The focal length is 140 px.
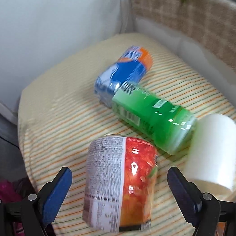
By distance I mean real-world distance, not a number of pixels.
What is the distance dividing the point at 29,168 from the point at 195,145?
29.3 centimetres

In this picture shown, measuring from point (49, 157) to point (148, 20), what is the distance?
1.554 ft

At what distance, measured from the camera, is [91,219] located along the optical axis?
0.103m

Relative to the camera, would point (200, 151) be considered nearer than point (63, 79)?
Yes

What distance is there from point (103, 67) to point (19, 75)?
1.101 feet

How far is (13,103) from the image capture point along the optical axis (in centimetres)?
46.5

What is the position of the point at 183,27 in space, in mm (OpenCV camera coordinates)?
(158, -230, 259)

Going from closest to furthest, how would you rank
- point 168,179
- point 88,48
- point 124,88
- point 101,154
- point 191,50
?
point 168,179, point 101,154, point 124,88, point 191,50, point 88,48

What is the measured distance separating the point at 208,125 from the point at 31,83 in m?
0.468

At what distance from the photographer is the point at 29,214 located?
0.162ft

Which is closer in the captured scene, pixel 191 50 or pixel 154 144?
pixel 154 144

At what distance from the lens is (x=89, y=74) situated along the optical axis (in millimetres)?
326

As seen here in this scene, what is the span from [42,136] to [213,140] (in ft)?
0.960

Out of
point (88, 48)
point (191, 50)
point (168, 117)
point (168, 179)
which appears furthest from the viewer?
point (88, 48)

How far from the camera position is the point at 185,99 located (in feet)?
0.804

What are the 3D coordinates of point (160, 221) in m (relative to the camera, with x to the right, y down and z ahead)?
(0.059, 0.143, 0.145)

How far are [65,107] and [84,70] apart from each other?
118 mm

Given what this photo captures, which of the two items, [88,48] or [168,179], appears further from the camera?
[88,48]

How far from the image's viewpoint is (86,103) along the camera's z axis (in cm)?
27.6

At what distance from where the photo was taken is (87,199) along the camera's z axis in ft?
0.393

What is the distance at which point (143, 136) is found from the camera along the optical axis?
219 mm

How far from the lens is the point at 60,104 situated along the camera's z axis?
0.289 m

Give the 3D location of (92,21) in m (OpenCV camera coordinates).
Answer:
(-0.089, -0.340, 0.391)
